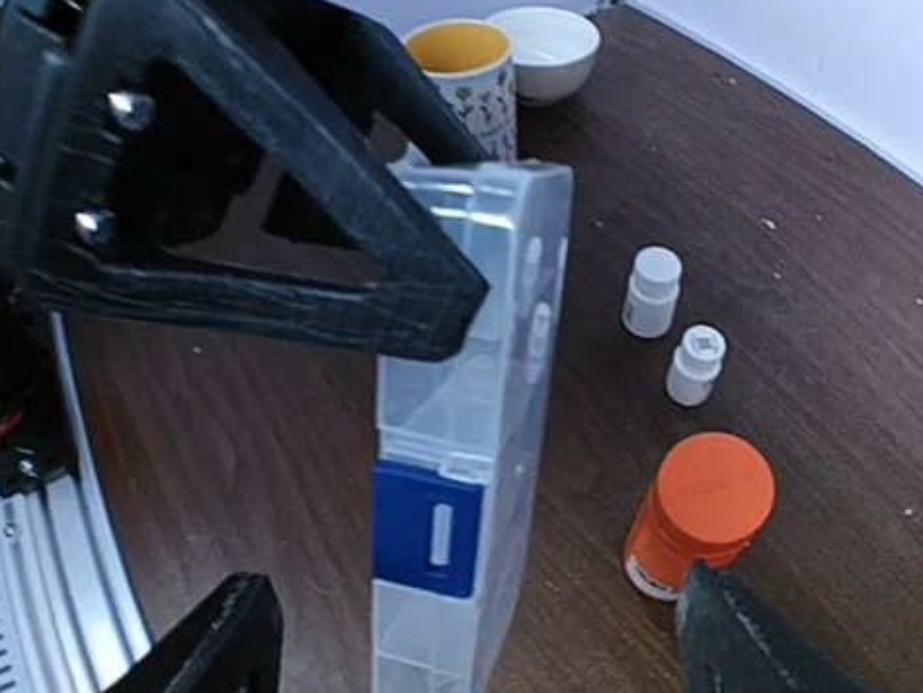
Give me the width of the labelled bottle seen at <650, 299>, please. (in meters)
Something like 0.031 m.

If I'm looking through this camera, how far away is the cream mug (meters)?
0.507 m or so.

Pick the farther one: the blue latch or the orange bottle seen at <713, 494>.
It would be the orange bottle.

